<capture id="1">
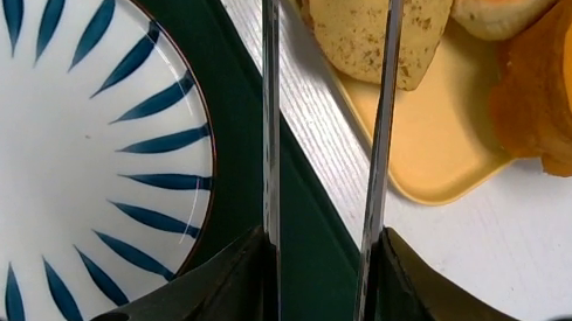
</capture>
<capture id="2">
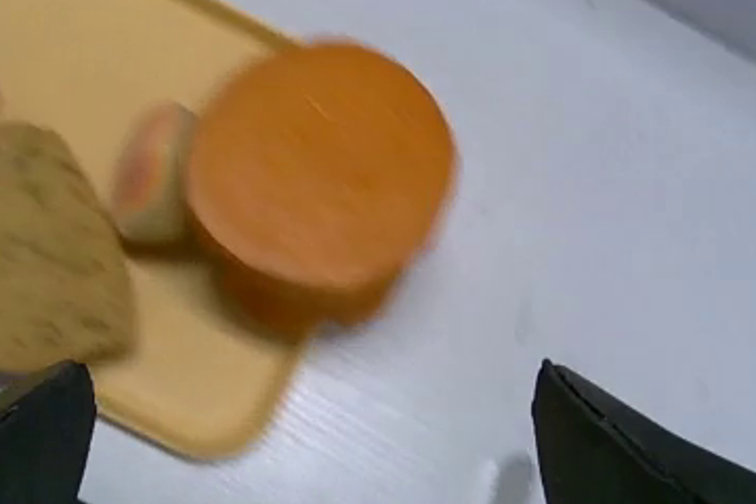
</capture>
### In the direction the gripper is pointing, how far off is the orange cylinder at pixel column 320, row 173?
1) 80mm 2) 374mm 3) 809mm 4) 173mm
4

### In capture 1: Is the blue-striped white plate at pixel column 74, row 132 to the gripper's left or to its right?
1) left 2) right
1

